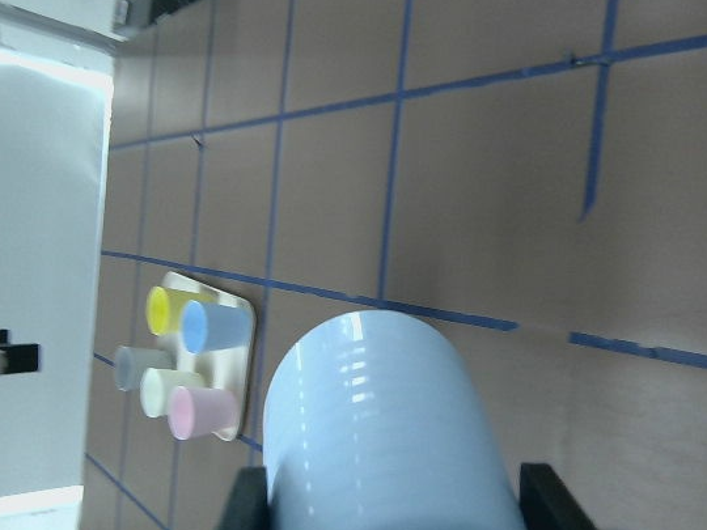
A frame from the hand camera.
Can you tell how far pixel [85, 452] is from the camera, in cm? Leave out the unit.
141
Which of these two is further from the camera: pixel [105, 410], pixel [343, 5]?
pixel [105, 410]
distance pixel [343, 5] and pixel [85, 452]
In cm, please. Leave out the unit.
116
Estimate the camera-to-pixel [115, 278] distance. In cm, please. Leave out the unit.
133
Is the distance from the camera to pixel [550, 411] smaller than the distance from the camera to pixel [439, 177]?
yep
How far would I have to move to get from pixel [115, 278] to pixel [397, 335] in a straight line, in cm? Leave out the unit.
128
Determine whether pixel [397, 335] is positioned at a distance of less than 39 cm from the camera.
yep
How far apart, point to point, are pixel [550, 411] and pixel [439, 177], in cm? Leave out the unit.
26
